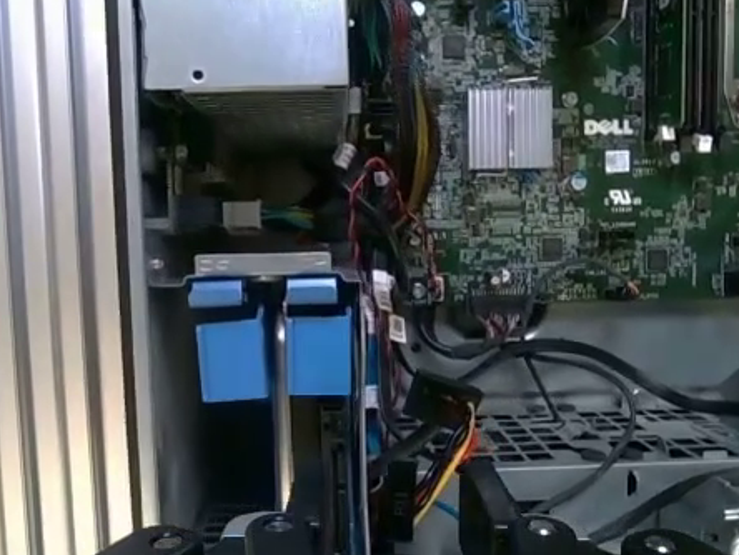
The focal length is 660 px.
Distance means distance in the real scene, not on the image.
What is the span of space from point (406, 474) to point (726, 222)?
26.2cm

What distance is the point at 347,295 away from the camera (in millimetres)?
219

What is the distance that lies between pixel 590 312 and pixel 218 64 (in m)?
0.26

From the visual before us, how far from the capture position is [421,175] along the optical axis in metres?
0.29

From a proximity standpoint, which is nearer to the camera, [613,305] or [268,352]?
[268,352]

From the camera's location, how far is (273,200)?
13.62 inches

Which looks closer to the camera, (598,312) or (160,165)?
(160,165)

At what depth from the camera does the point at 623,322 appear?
0.37 m

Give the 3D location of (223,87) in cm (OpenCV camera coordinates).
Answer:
(-4.5, -5.8, 20.1)

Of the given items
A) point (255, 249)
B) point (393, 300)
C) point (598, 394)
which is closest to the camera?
point (255, 249)

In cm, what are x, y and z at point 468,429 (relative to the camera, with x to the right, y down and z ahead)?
(3.1, 4.8, 20.6)

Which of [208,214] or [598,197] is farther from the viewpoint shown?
[598,197]

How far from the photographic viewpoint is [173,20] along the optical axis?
0.20 m

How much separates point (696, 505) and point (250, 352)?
180 mm

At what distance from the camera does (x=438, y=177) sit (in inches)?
13.82

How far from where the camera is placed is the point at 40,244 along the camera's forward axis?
0.36 meters

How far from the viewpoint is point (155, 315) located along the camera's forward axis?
0.21 m

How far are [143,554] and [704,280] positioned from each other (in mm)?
346

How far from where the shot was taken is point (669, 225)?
1.183 ft

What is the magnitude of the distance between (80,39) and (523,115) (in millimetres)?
244

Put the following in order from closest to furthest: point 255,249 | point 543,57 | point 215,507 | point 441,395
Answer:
1. point 441,395
2. point 255,249
3. point 215,507
4. point 543,57

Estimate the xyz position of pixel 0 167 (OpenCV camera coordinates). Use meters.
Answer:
(-0.206, -0.061, 0.361)

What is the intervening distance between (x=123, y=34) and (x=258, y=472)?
188 mm
